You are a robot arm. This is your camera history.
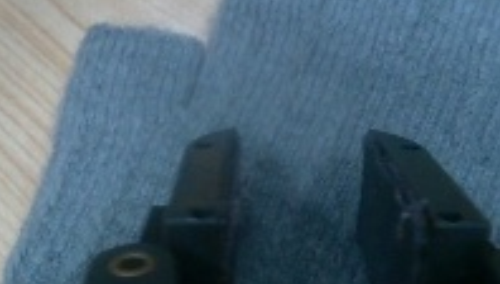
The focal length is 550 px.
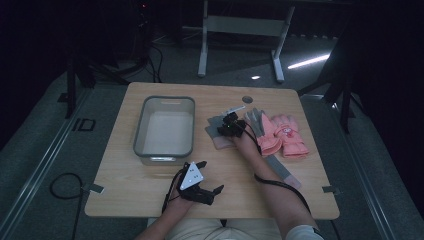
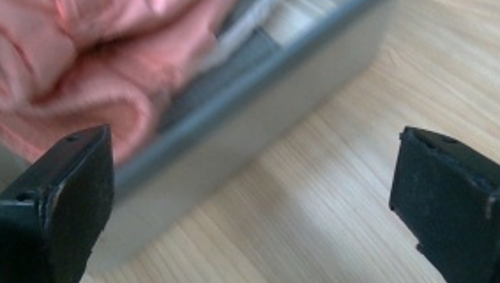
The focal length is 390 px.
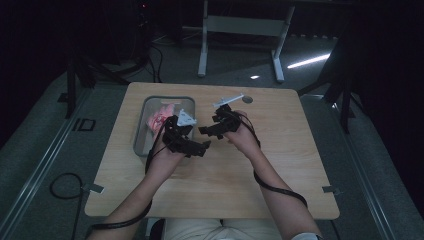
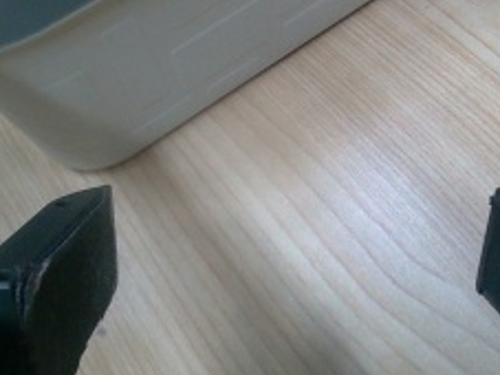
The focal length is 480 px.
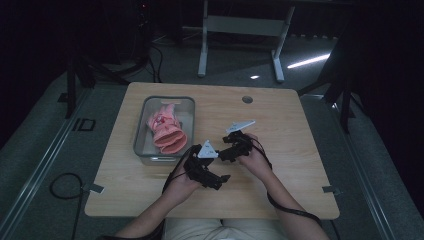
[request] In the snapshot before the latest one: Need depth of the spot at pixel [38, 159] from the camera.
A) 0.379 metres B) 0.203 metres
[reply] B
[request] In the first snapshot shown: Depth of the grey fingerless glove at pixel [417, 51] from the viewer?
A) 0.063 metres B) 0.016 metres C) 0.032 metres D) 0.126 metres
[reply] D
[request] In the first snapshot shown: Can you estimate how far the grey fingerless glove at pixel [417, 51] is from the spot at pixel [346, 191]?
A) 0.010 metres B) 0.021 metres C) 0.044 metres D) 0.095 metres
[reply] C
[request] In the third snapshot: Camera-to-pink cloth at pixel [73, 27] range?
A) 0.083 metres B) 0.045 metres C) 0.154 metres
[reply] C
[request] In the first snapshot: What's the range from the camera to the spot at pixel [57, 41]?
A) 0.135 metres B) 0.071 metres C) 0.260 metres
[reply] A
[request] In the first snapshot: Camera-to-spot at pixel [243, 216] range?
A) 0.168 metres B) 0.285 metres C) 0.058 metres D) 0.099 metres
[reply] D
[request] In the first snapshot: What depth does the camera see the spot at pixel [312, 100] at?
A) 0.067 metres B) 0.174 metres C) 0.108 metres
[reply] C
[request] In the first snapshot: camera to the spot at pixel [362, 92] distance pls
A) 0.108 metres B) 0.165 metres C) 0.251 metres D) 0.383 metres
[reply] A
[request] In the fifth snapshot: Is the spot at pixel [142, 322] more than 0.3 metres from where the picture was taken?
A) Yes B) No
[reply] B
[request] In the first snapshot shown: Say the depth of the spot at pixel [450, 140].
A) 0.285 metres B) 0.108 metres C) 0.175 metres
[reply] B
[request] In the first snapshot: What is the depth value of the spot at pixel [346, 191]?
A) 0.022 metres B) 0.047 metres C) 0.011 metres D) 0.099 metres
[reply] D
